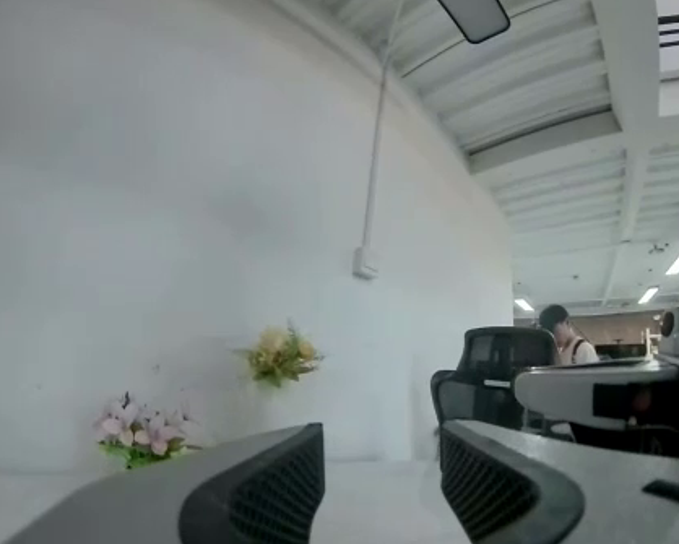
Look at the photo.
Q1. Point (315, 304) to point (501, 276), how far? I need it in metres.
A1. about 1.868 m

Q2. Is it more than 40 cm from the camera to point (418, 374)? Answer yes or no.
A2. yes

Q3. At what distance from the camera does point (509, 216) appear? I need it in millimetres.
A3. about 2344 mm

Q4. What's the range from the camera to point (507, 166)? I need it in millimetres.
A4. about 1537 mm

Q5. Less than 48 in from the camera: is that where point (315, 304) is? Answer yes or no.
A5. yes

